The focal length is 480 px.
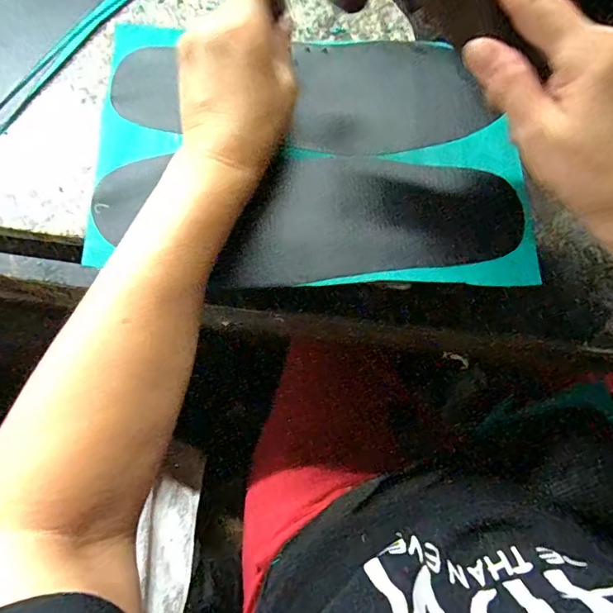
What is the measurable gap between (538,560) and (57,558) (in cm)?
25.7

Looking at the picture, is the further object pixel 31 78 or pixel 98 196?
pixel 31 78

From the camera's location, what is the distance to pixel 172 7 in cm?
39.1

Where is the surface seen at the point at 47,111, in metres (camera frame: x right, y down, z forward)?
(-0.197, -0.148, 0.361)

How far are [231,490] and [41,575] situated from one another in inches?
14.27

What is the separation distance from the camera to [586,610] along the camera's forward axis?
0.720 feet

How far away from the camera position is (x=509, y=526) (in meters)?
0.404

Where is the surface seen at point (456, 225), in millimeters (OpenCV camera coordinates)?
(102, -55, 324)

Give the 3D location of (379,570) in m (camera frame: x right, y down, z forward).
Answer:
(0.041, 0.148, 0.266)

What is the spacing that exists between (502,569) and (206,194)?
0.910 ft

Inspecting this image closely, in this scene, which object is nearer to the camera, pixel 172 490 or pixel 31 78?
pixel 31 78

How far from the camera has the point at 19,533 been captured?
0.189 metres

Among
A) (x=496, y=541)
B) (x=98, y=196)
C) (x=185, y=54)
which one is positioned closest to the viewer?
(x=185, y=54)

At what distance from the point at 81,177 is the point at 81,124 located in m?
0.045

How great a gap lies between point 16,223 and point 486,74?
12.42 inches

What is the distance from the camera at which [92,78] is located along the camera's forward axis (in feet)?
1.219

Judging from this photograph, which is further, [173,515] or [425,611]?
[173,515]

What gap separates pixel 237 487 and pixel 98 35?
453 mm

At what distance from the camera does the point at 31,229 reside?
1.100 feet

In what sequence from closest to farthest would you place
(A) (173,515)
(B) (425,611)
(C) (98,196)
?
(B) (425,611) < (C) (98,196) < (A) (173,515)

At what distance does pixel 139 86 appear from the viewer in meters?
0.334

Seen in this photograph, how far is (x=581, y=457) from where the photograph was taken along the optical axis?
40.4cm

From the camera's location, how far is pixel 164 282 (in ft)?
0.805
